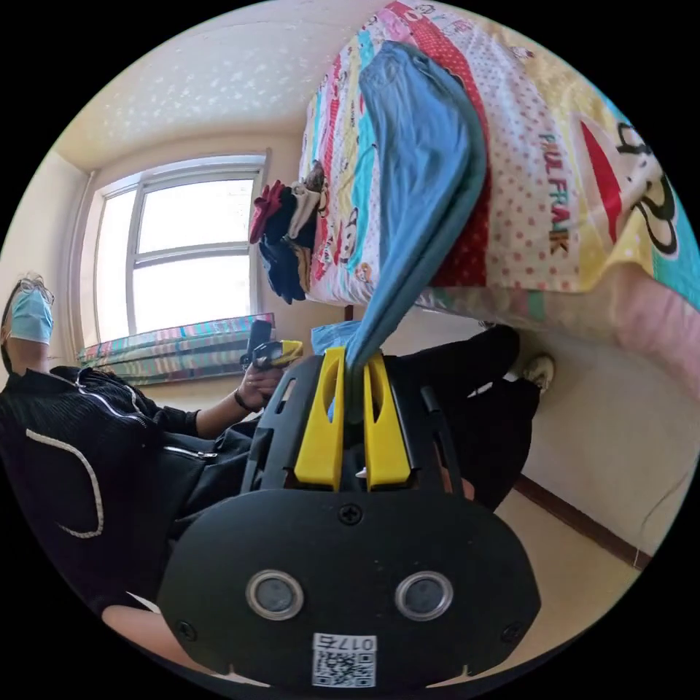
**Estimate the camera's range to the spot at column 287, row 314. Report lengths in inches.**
Looks like 62 inches.

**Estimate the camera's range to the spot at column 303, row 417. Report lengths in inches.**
Looks like 3 inches.

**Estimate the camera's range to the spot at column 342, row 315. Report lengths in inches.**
Looks like 68 inches.

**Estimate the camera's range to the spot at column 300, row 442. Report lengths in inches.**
Looks like 3 inches.

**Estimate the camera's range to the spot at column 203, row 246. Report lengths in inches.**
Looks like 48 inches.

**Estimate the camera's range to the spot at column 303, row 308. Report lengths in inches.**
Looks like 63 inches.

